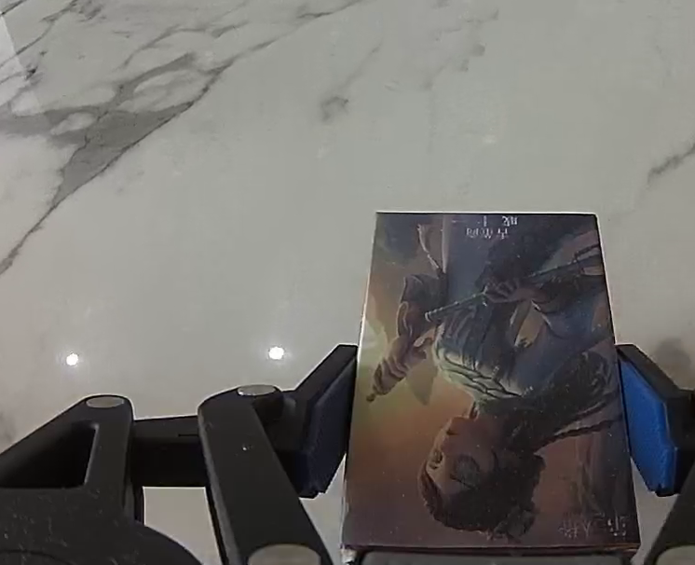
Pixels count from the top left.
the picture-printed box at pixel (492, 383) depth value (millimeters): 130
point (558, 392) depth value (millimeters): 126
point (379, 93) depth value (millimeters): 319
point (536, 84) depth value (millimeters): 301
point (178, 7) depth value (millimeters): 438
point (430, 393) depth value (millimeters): 132
